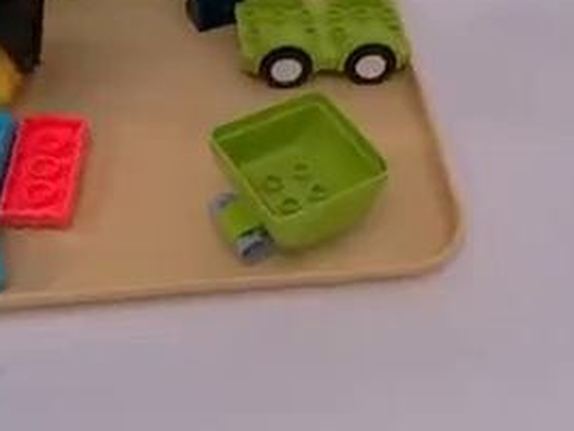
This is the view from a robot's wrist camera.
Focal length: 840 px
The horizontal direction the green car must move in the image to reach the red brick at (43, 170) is left.
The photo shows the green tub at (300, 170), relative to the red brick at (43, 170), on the right.
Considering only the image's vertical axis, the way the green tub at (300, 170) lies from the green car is down.
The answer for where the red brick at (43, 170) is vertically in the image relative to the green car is down.
